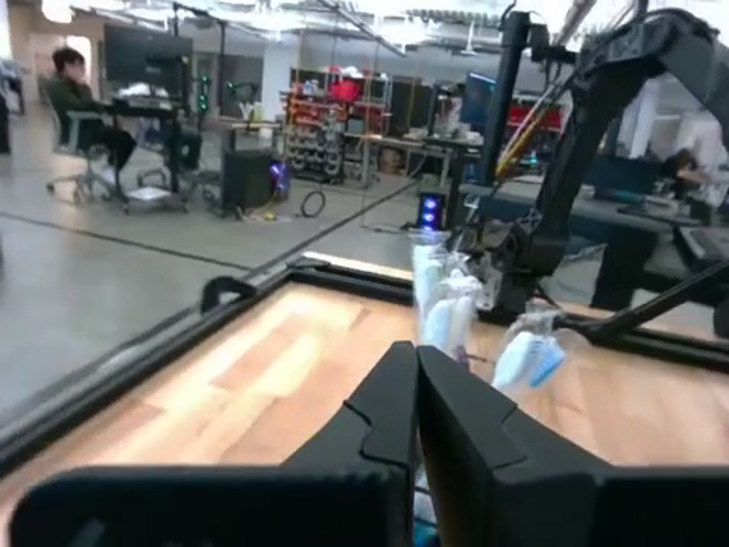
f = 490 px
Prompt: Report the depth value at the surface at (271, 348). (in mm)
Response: Roughly 615 mm.

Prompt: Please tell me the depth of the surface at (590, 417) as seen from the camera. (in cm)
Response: The depth is 55.2 cm.

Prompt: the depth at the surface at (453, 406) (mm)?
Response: Looks like 75 mm.

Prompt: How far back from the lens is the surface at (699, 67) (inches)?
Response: Its depth is about 17.6 in.

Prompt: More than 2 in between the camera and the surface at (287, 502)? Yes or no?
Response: no

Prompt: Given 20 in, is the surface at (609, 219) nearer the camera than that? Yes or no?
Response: no

